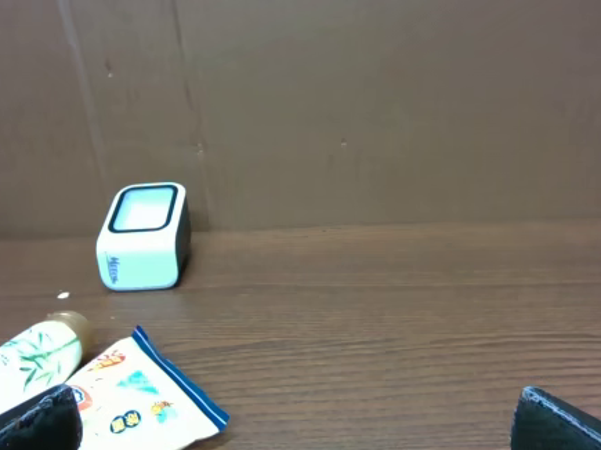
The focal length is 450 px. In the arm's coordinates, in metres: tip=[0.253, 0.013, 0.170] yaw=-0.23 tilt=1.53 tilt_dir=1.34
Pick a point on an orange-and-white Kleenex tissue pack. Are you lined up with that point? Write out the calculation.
Orange-and-white Kleenex tissue pack: at (148, 413)
Where the gripper would land if lowered vertically: below the picture
Gap right in the picture ~ -0.107 m
Gap up in the picture ~ 0.145 m
Picture right, in the arm's axes = (cos(yaw), sin(yaw)) = (cos(-0.23), sin(-0.23)) = (0.974, -0.228)
Picture up, in the arm's axes = (-sin(yaw), cos(yaw)) = (0.228, 0.974)
Move = gap right * picture right + gap up * picture up = -0.107 * (0.974, -0.228) + 0.145 * (0.228, 0.974) = (-0.071, 0.166) m
Target = tip + move = (0.253, 0.013) + (-0.071, 0.166) = (0.182, 0.179) m
Length of the move = sqrt((-0.071)**2 + 0.166**2) = 0.181 m
Lined up (within 0.02 m)? 0.181 >= 0.02, so no
